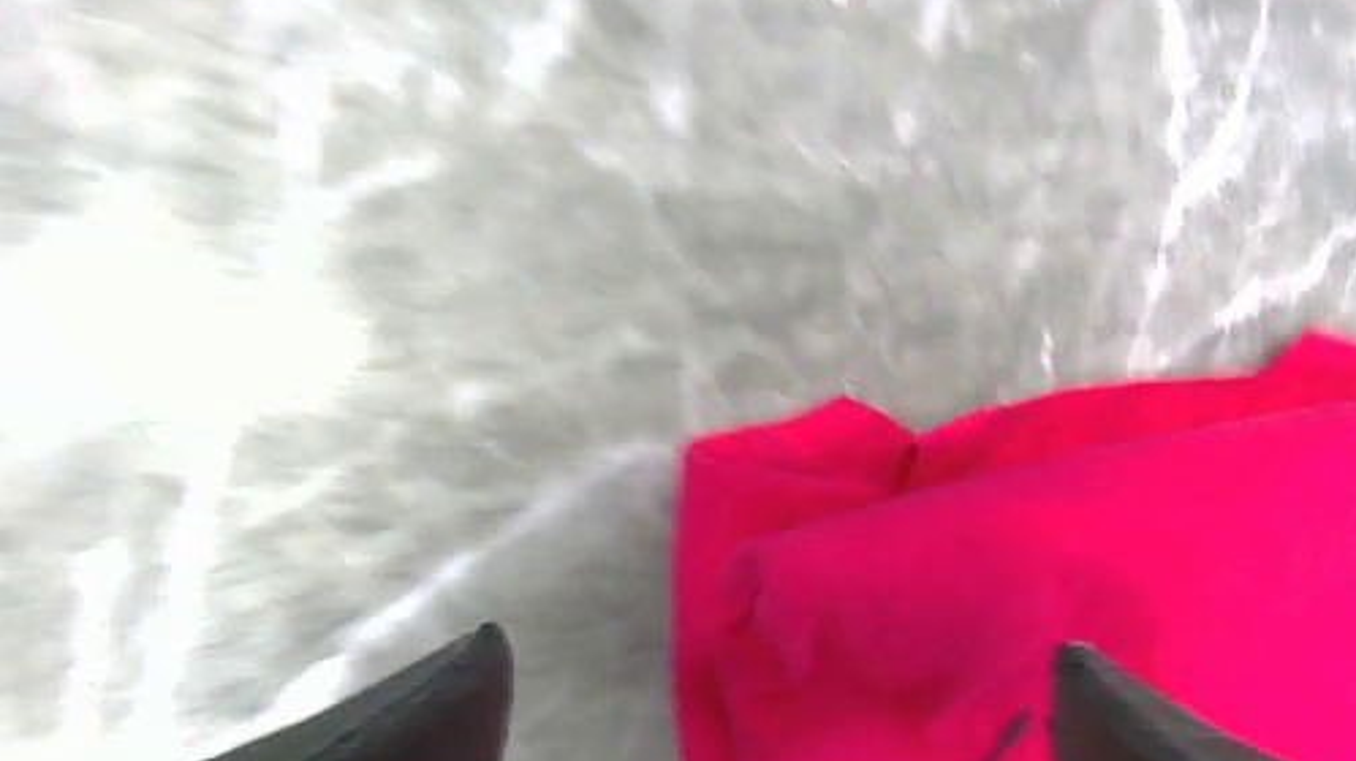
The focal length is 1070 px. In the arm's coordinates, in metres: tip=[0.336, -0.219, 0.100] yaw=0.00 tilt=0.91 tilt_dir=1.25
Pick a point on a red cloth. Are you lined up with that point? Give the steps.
Red cloth: at (1303, 542)
Where the gripper would land if lowered straight down: (642, 606)
Offset right in the picture ≈ 0.158 m
Offset up in the picture ≈ 0.015 m
Picture right, in the arm's axes = (cos(yaw), sin(yaw)) = (cos(0.00), sin(0.00)) = (1.000, 0.000)
Picture up, in the arm's axes = (-sin(yaw), cos(yaw)) = (0.000, 1.000)
Move = offset right · picture right + offset up · picture up = 0.158 · (1.000, 0.000) + 0.015 · (0.000, 1.000) = (0.158, 0.015) m
New position = tip + move = (0.336, -0.219) + (0.158, 0.015) = (0.494, -0.204) m
Length of the move = √(0.158² + 0.015²) = 0.159 m
Lined up (within 0.02 m)? 0.159 ≥ 0.02, so no
